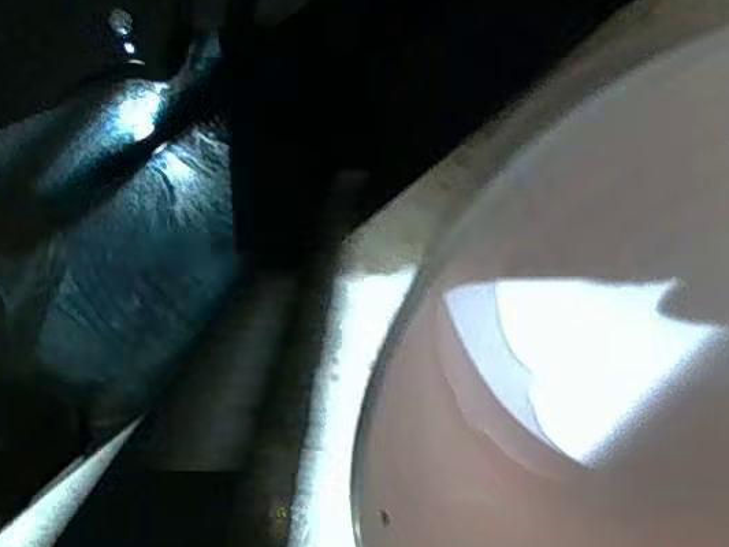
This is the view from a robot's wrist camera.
| camera-nearest of point (517, 384) and point (549, 63) | point (549, 63) |
| camera-nearest of point (259, 8) and point (529, 405) | point (259, 8) |
| point (15, 369) distance from viewpoint (cm) | 14.8 |
| spatial distance point (529, 405) to point (259, 8) (cm) | 8.0 |
